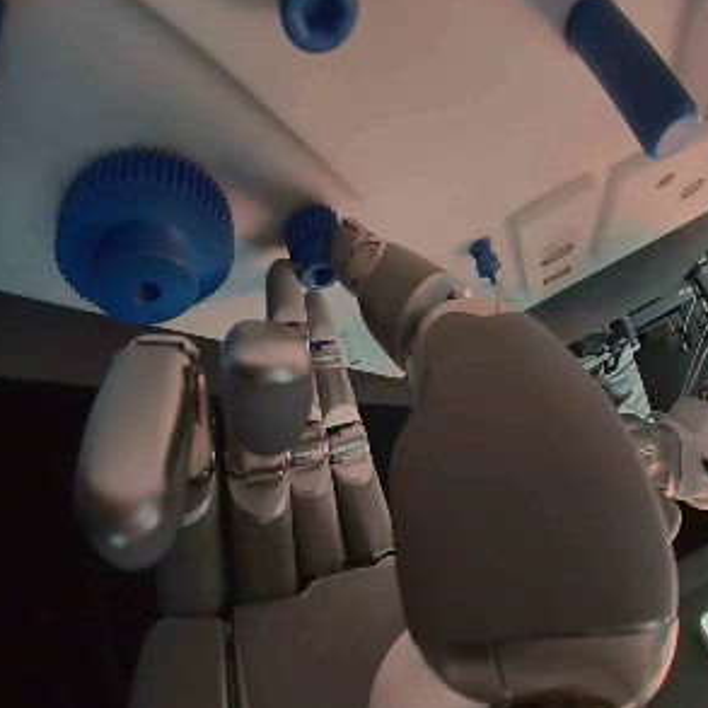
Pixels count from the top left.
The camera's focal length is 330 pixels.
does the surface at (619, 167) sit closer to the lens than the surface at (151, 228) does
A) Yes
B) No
B
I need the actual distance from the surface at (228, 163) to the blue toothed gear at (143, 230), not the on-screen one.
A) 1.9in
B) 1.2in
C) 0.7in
B
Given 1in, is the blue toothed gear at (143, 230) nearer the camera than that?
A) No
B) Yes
A
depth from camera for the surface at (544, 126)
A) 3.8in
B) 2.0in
A
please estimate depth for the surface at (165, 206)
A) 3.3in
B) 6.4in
A
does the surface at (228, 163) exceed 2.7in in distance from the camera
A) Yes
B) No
A
